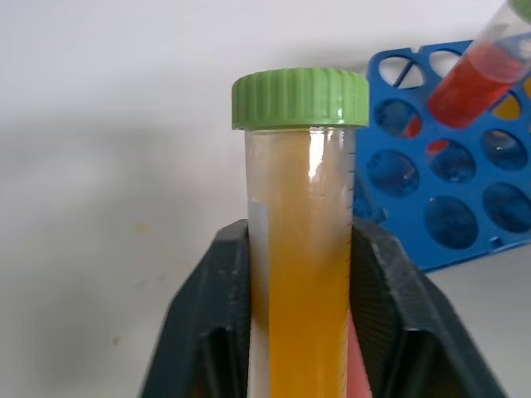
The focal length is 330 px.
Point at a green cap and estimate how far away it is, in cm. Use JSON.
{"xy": [301, 95], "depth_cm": 7.0}
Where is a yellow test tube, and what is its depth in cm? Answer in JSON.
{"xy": [299, 115], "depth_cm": 7.1}
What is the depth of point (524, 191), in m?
0.172
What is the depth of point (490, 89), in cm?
15.5
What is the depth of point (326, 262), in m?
0.078
